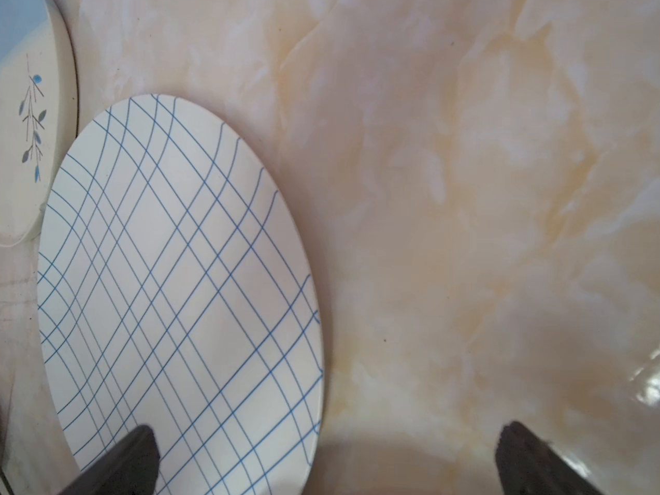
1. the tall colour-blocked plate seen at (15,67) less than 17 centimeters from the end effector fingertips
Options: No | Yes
No
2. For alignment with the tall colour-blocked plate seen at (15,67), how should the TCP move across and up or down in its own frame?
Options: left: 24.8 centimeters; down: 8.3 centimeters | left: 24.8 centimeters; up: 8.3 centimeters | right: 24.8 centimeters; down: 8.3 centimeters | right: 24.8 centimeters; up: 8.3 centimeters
left: 24.8 centimeters; up: 8.3 centimeters
